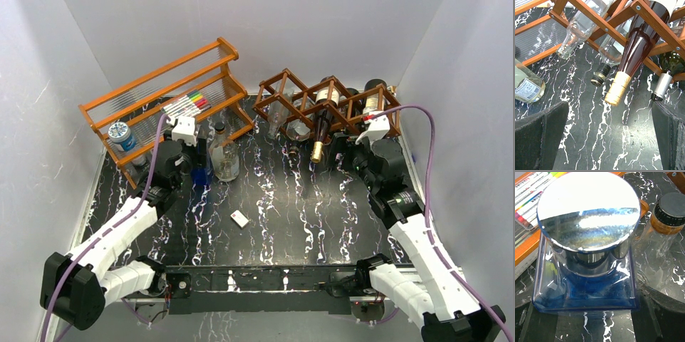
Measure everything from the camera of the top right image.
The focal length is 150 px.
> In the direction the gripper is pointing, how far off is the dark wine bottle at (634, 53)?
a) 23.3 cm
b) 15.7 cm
b)
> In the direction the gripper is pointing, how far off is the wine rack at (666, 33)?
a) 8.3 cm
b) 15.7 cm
b)
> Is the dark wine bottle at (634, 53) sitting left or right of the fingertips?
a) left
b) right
b)
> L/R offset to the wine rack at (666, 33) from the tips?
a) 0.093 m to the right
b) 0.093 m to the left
a)
